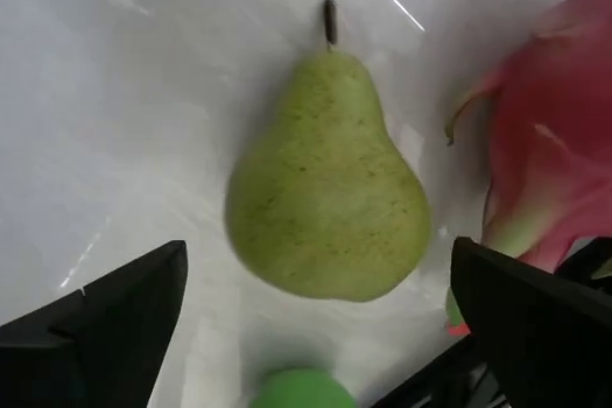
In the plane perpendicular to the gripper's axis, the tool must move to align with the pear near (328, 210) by 0.2 centimeters to the right and 0.8 centimeters up.
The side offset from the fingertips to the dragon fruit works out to 8.4 centimeters to the right.
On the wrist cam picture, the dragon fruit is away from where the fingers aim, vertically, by 4.5 centimeters up.
